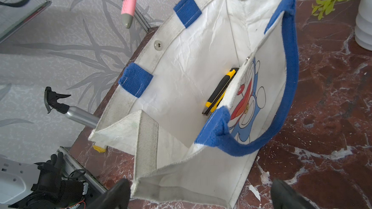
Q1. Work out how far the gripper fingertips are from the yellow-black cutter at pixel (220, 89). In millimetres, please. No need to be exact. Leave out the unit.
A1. 290

